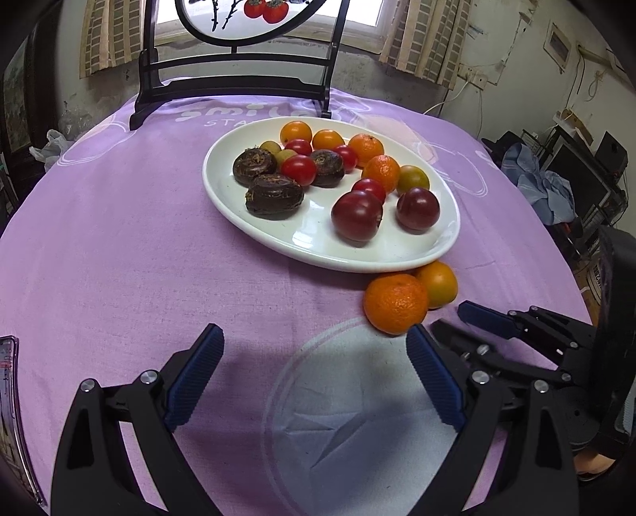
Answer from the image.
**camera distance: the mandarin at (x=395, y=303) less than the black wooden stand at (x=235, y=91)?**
yes

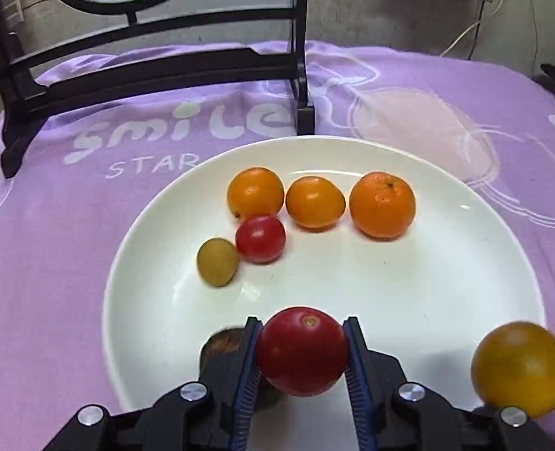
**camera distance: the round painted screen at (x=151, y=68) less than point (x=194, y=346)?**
no

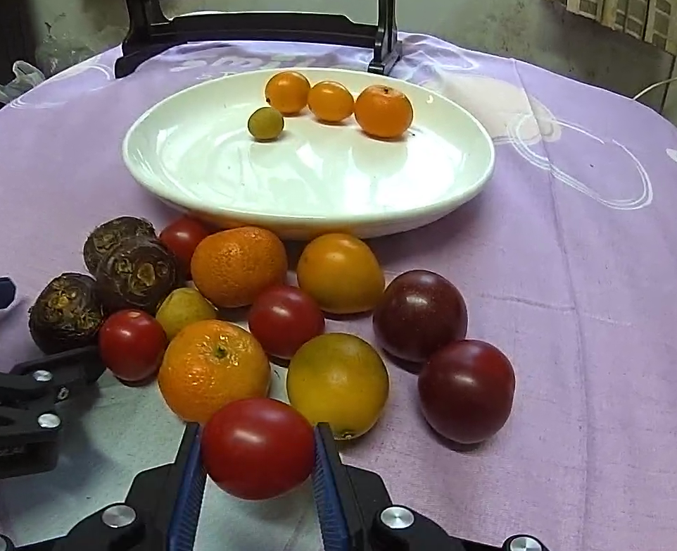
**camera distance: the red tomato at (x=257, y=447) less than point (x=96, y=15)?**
yes

